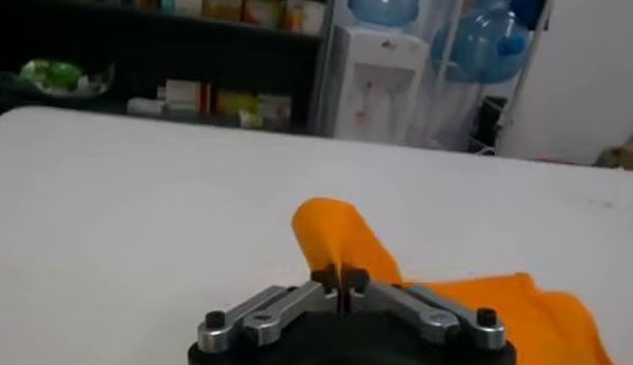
Question: Measure how far the point at (231,40) and the point at (86,91) are from each other. Answer in feet. No need to be exact. Answer in JSON.
Answer: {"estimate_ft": 2}

Question: Using depth, how far is the point at (226,249) from the point at (546,151)? Answer in feet. No need to be exact. Answer in JSON.
Answer: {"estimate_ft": 7}

Question: which one is more distant the point at (236,303) or the point at (350,181)
Answer in JSON.
Answer: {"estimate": "point at (350,181)"}

